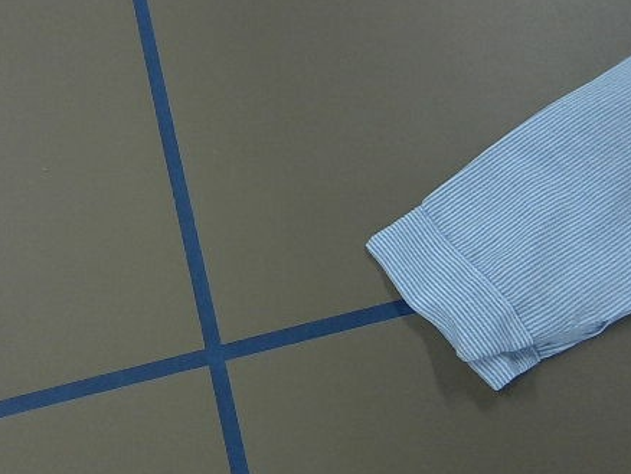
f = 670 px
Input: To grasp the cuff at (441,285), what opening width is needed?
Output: I'd estimate 4.1cm.
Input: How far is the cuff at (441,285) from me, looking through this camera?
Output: The camera is 39.4cm from the cuff at (441,285).
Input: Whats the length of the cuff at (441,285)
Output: Approximately 11.3cm.
